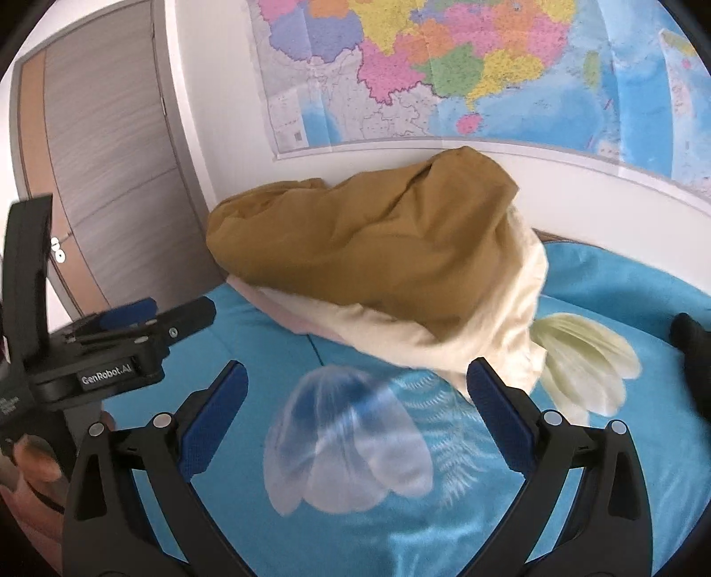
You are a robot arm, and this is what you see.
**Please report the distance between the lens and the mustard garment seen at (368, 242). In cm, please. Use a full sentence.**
Seen from the camera, the mustard garment seen at (368, 242) lies at a depth of 21.8 centimeters.

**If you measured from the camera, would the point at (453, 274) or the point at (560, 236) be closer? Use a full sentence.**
Of the point at (453, 274) and the point at (560, 236), the one in front from the camera's view is the point at (453, 274).

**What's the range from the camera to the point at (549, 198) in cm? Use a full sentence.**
Along the camera's viewing axis, the point at (549, 198) is 27.6 centimeters out.

